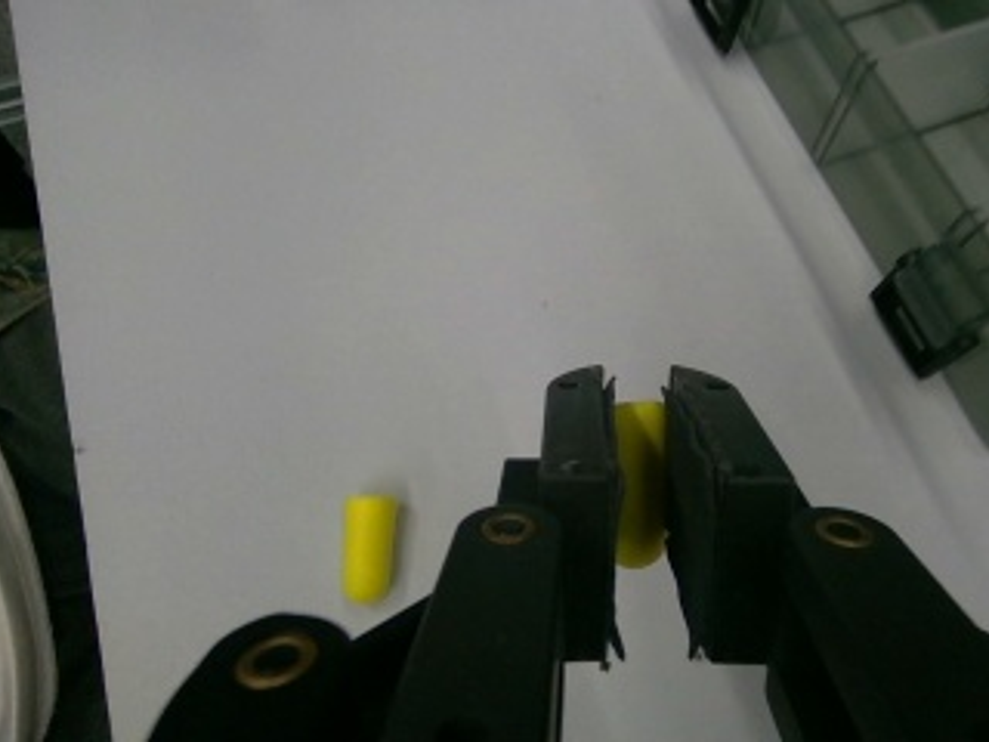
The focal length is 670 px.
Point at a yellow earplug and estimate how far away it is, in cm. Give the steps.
Location: (641, 471)
Opposite edges: (641, 403), (641, 567)
Size in pixels = 567 - 403 = 164 px
Physical size ≈ 2.2 cm
Distance = focal length * physical size / size in pixels = 670 * 2.2 / 164 = 9.0 cm
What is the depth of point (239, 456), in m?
0.176
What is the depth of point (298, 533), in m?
0.169
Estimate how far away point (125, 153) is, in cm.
20.9
